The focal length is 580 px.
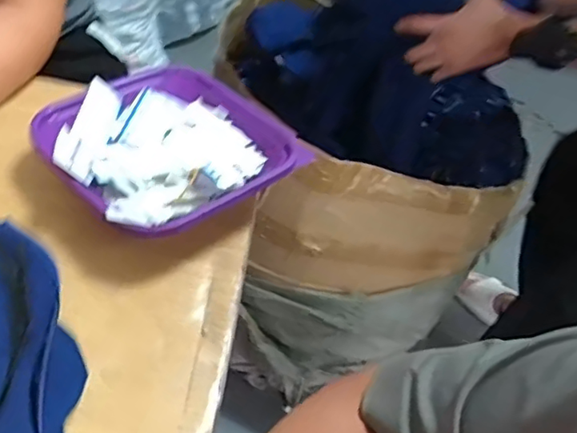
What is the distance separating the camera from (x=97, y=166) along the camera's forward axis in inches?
17.19

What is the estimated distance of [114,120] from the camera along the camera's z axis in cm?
48.7

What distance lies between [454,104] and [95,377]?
3.259 feet

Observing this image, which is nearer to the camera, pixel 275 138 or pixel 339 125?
pixel 275 138

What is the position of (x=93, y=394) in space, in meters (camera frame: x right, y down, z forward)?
(-0.126, 0.116, 0.354)

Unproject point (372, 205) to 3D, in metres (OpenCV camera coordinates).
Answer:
(0.124, -0.015, 0.951)

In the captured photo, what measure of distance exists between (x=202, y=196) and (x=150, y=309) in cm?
10.2

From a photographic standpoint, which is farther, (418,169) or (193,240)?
(418,169)

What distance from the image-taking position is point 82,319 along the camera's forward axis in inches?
15.36

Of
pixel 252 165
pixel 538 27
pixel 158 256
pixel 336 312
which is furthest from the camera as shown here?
pixel 336 312

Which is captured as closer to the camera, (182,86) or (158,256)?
(158,256)

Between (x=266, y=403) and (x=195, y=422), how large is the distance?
2.856ft

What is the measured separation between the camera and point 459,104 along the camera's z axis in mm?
1201

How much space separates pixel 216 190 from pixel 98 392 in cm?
18.0

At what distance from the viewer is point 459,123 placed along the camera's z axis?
117.1cm

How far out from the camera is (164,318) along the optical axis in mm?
404

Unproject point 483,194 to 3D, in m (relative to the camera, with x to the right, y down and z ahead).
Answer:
(0.305, -0.033, 1.025)

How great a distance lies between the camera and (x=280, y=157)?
50.8cm

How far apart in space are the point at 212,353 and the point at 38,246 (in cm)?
13.8

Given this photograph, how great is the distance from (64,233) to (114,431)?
0.170m

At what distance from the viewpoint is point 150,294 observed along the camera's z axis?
0.416 metres

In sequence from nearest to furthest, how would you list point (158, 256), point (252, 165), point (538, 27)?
point (158, 256) < point (252, 165) < point (538, 27)

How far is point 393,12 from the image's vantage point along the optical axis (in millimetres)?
927
